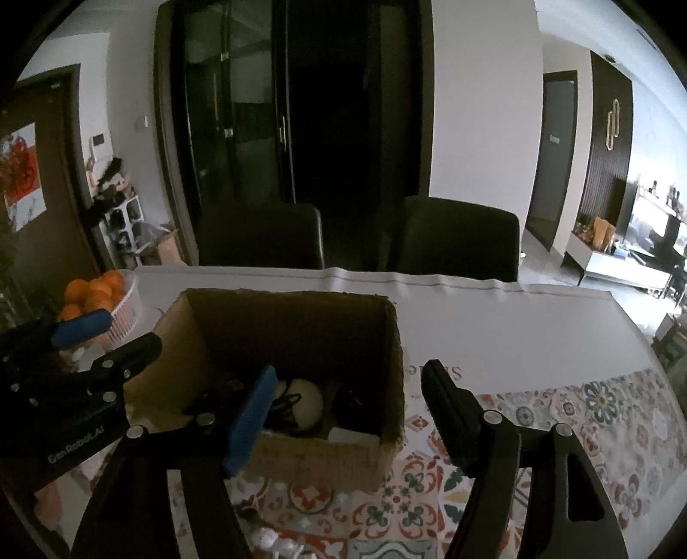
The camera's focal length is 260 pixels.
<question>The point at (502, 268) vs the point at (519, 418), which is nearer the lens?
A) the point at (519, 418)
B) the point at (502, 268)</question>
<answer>A</answer>
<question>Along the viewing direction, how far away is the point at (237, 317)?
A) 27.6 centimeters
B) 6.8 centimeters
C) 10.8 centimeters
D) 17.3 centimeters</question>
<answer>A</answer>
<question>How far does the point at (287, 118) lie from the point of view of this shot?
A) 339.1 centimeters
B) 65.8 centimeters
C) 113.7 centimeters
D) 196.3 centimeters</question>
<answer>C</answer>
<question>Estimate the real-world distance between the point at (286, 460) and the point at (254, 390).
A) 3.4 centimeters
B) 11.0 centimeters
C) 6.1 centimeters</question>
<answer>B</answer>
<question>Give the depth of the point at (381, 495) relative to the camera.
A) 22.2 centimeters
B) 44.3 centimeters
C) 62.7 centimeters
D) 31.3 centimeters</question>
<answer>A</answer>
